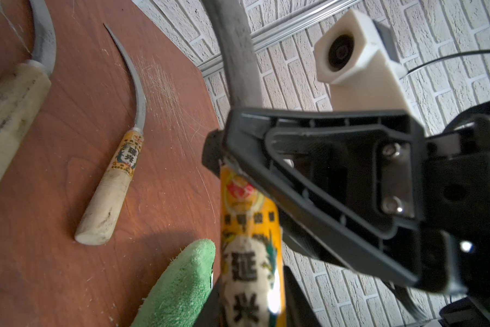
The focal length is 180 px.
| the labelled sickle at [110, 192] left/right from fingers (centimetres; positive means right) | -13.0 |
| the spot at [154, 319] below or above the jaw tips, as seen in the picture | below |
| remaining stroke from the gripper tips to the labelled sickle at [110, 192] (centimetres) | 7.5 |
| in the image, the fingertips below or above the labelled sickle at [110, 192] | below |
